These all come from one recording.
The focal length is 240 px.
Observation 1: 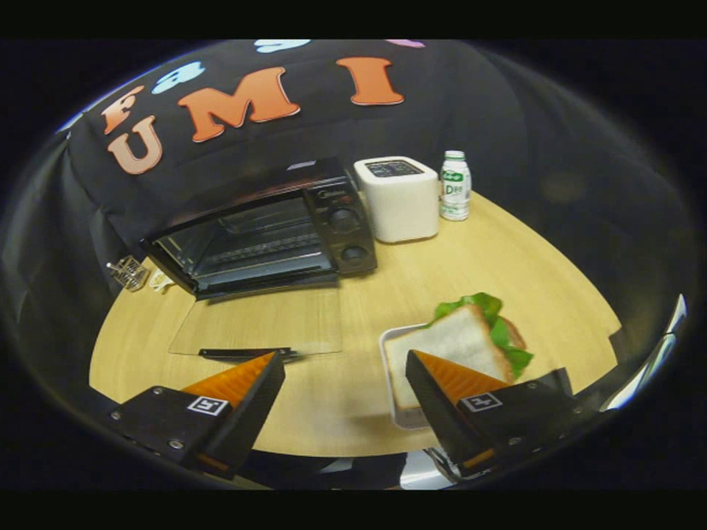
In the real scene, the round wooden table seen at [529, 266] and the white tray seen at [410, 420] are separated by 34.4 centimetres, point to point.
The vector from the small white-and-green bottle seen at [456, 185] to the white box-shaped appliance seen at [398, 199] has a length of 15.7 centimetres.
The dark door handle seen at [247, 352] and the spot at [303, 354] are 8.2 centimetres apart.
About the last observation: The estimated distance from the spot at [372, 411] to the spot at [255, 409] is 18.8 centimetres.
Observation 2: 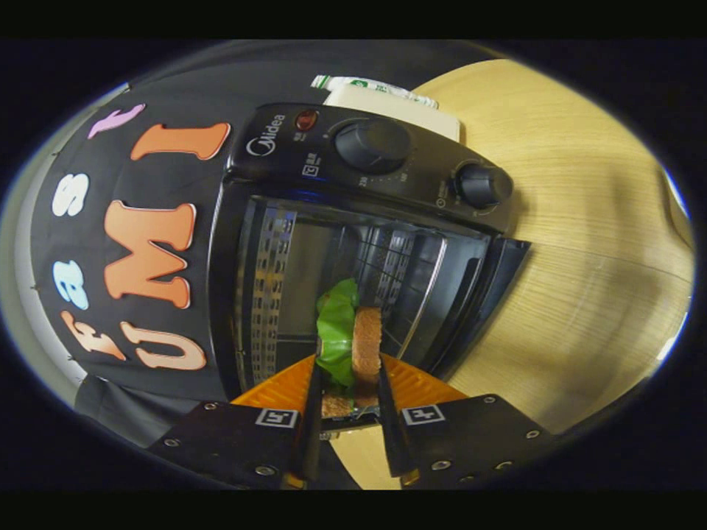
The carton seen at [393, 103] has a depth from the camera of 16.6 centimetres.
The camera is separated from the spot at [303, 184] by 9.9 centimetres.
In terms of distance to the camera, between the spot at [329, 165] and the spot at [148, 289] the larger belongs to the spot at [148, 289].
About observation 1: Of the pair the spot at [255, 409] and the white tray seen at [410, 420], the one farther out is the white tray seen at [410, 420].
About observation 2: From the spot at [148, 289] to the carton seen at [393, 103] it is 67.0 centimetres.
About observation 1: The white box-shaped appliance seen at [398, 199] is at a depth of 36.9 centimetres.
